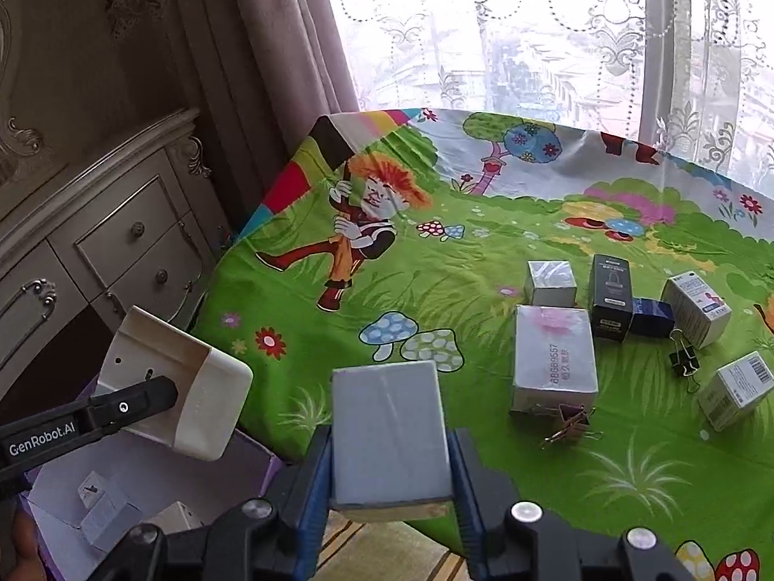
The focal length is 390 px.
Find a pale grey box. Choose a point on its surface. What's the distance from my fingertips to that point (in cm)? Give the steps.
Where the fingertips would meet: at (397, 440), depth ≈ 12.9 cm
Pale grey box: at (389, 442), depth ≈ 10.9 cm
Forward = object depth - fingertip depth = 10.9 - 12.9 = -2.0 cm
Right of the fingertips ≈ -0.3 cm
Down from the fingertips ≈ -0.5 cm
Distance = √(forward² + right² + down²) = √((-2.0)² + (-0.3)² + (-0.5)²) = 2.1 cm
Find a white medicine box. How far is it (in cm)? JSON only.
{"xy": [555, 364], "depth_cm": 27.5}
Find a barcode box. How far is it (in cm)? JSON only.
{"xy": [700, 309], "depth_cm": 27.8}
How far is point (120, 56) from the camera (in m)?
0.64
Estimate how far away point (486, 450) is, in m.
0.27
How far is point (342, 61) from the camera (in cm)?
59.9
